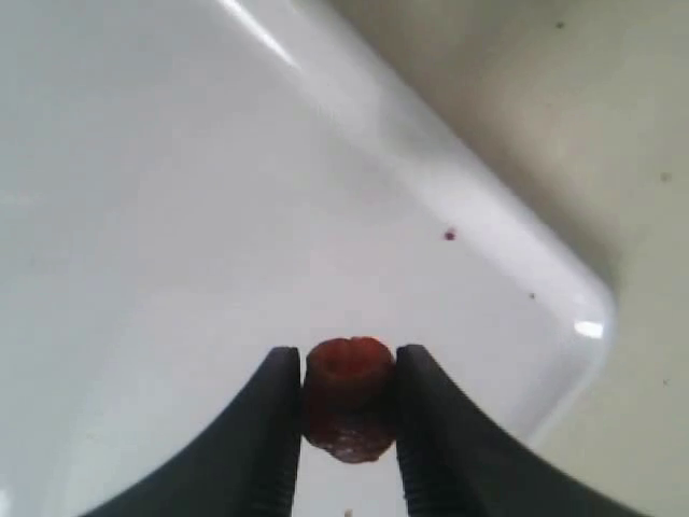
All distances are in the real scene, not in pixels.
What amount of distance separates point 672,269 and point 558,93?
107 millimetres

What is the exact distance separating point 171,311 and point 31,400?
0.140 ft

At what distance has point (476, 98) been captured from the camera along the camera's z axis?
0.163 m

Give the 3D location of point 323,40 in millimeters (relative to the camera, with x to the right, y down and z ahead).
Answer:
(-5, -50, 135)

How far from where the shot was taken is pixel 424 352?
11.2cm

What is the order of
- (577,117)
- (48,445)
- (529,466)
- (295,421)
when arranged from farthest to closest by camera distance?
(577,117)
(48,445)
(295,421)
(529,466)

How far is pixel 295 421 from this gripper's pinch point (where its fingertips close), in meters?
0.019

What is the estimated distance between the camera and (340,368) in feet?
0.354

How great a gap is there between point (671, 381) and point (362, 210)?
0.636 ft

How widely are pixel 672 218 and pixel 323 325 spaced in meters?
0.151

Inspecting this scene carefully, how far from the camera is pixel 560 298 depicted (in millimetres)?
201

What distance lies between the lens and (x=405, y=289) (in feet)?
0.577

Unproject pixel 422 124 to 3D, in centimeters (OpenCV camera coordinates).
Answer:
(2.3, -3.2, 15.0)

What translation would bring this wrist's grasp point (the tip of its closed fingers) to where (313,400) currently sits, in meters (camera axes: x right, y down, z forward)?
(-0.007, -0.001, -0.012)

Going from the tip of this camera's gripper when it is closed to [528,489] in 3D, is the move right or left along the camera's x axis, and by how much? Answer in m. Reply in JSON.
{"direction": "right", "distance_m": 0.021}

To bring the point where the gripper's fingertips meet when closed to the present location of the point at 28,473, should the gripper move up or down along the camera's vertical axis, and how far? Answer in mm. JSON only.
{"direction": "down", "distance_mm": 33}

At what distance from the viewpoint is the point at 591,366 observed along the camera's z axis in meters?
0.213

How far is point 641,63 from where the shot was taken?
18.2 centimetres

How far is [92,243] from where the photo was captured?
0.136 m

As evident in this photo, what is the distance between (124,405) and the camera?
6.06 inches

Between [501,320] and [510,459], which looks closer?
[510,459]

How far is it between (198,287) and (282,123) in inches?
2.02

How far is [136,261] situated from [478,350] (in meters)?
0.124

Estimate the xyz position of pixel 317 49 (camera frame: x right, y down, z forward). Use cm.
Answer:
(-0.6, -4.8, 13.6)

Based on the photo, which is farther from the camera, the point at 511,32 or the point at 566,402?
the point at 566,402

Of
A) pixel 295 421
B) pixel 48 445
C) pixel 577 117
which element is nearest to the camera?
pixel 295 421

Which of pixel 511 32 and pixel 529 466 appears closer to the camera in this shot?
pixel 529 466
